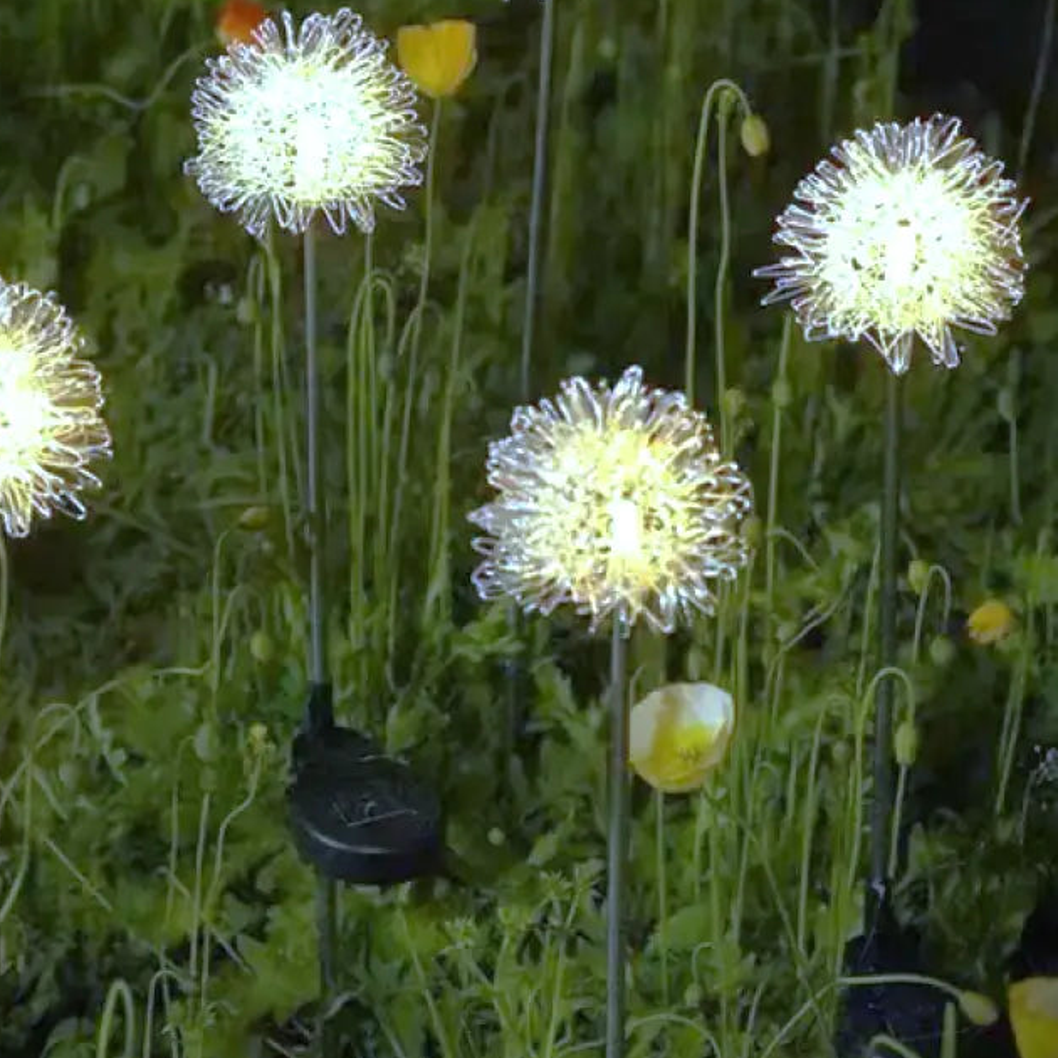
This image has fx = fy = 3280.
the dandelion-shaped light head near <612, 508> width: 0.12 m
the yellow poppy flower near <680, 734> observed depth: 1.62 m
the yellow poppy flower near <680, 734> width (real): 0.05 m
